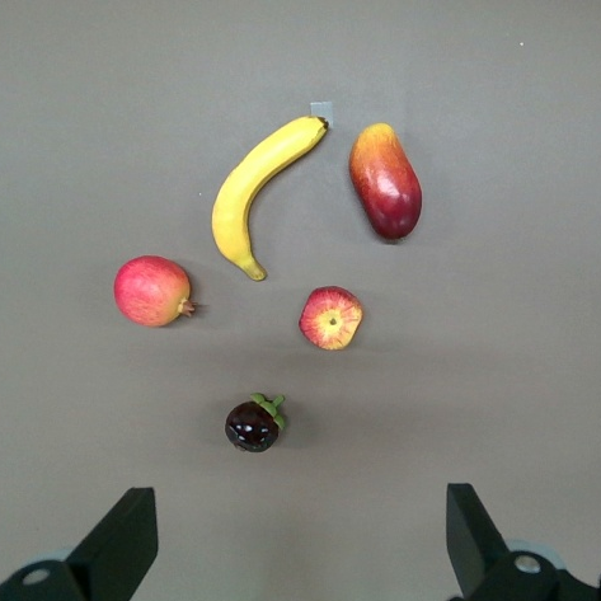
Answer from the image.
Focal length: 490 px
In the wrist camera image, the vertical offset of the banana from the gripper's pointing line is 0.209m up.
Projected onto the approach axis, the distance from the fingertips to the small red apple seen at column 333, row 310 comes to 0.360m.
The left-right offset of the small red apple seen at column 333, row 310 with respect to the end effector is 0.008m right.
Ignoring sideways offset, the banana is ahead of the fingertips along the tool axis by 0.368m.
